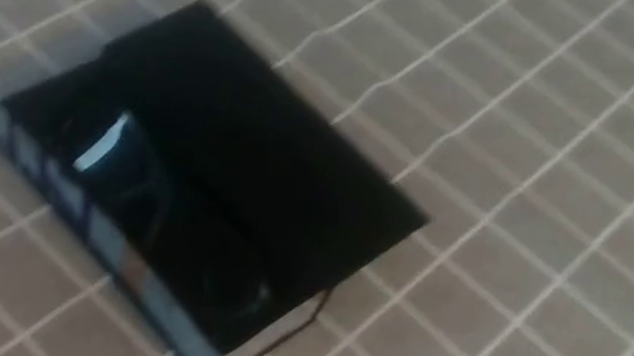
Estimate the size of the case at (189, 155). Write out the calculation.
Actual size ≈ 16.5 cm
Edge pixels: (99, 51), (321, 308)
Size in the image = √((321 - 99)² + (308 - 51)²) = 340 px
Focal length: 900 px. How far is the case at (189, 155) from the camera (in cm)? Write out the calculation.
Distance from the camera = focal length × actual size / size in the image = 900 × 16.5 / 340 = 43.7 cm
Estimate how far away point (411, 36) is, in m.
0.54
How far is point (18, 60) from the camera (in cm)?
47.2
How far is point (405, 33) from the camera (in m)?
0.54
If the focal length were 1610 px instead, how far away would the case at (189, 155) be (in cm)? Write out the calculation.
Distance from the camera = focal length × actual size / size in the image = 1610 × 16.5 / 340 = 78.1 cm
